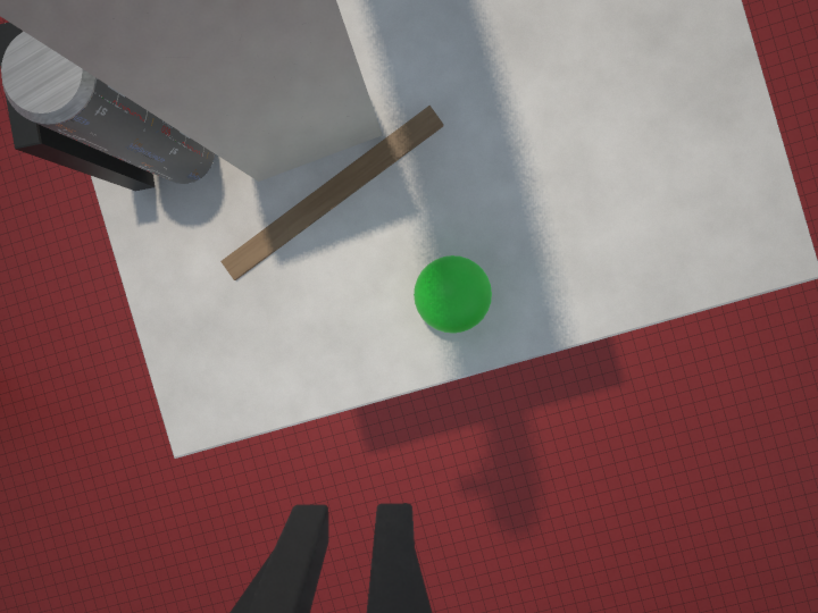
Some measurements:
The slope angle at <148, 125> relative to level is 90°.
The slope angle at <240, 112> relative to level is 90°.
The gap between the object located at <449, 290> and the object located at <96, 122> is 19.2 cm.
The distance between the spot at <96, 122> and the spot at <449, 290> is 22.8 cm.
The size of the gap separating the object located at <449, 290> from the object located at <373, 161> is 8.7 cm.
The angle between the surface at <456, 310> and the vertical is 66°.
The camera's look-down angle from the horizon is 86°.
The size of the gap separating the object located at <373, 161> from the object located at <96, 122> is 6.4 cm.
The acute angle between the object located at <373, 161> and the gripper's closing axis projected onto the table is 35°.
